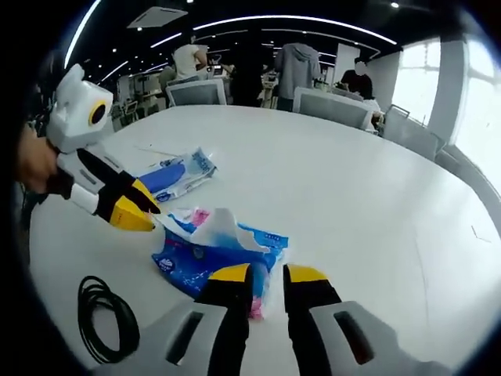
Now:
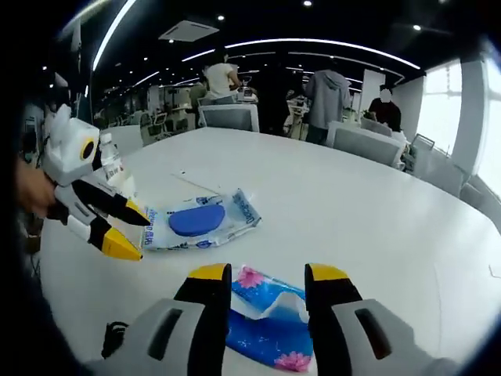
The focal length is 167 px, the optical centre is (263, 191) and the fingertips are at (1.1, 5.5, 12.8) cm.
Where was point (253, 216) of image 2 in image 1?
[209, 167]
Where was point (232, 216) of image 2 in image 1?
[191, 171]
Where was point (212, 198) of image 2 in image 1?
[174, 159]
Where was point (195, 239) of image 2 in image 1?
[155, 193]
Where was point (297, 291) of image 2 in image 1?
[254, 231]
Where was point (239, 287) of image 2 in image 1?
[192, 226]
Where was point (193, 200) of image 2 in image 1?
[157, 164]
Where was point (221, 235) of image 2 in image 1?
[179, 186]
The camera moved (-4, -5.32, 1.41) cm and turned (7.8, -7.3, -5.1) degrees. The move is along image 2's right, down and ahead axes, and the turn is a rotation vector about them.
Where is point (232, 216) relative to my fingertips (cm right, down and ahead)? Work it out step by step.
Match in image 1: (191, 171)
Lens distortion: too large to triangulate
Depth by eye ≈ 29.1 cm
Right of the camera ≈ -5.7 cm
Down from the camera ≈ 4.5 cm
From the fingertips = (right, down, depth) - fingertips = (-5.7, 4.5, 29.1) - (1.1, 5.5, 12.8) = (-6.8, -1.0, 16.3) cm
Would closing now pinch that exact spot? no
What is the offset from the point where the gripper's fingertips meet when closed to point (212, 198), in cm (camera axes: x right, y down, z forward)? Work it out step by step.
Match in image 1: (174, 159)
Lens distortion: too large to triangulate
Depth by eye ≈ 33.7 cm
Right of the camera ≈ -10.7 cm
Down from the camera ≈ 1.5 cm
From the fingertips = (right, down, depth) - fingertips = (-10.7, 1.5, 33.7) - (1.1, 5.5, 12.8) = (-11.8, -4.0, 20.9) cm
Would closing now pinch that exact spot? no
